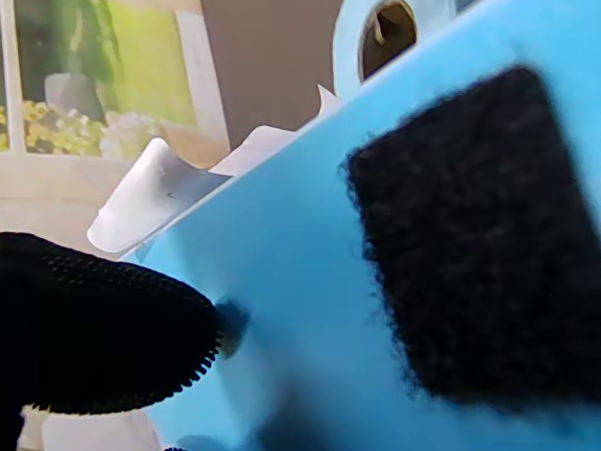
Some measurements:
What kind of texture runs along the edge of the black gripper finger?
small ridges

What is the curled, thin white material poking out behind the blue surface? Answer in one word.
paper

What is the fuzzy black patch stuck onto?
a light blue surface

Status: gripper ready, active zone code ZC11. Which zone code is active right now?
The active zone code is ZC11.

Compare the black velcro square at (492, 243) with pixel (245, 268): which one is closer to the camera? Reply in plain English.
Out of the black velcro square at (492, 243) and pixel (245, 268), closest to the camera is the black velcro square at (492, 243).

